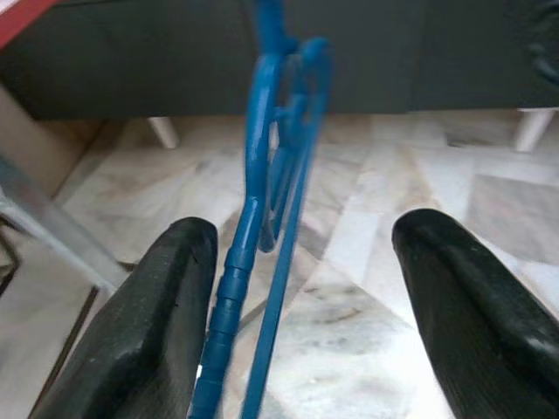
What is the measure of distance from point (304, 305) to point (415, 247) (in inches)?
31.35

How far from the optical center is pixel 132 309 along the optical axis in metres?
0.060

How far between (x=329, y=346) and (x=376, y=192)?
0.449 meters

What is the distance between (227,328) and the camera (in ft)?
0.315

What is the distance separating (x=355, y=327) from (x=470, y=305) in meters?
0.793

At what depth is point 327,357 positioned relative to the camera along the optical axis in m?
0.775

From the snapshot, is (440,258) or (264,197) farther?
(264,197)

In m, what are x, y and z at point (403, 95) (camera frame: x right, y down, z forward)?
(0.290, -0.272, 0.854)

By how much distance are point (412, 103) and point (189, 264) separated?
89.7cm

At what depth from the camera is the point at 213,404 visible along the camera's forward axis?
0.282 feet

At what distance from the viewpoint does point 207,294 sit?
9.2cm

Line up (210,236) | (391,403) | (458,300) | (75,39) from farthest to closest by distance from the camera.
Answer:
(75,39) → (391,403) → (210,236) → (458,300)

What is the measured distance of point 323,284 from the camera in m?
0.878

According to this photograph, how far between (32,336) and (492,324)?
1088 mm

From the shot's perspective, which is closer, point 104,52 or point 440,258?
point 440,258

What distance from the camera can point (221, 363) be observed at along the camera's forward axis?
92 mm

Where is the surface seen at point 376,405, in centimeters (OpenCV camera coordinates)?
(18.7, 39.4, 70.8)

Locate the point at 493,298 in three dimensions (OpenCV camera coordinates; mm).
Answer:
(37, 16, 62)

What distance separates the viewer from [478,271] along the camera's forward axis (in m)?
0.067

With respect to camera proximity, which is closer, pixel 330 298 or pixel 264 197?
pixel 264 197

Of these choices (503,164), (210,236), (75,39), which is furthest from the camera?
(503,164)

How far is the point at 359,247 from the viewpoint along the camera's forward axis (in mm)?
922

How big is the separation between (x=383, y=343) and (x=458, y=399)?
0.773 m
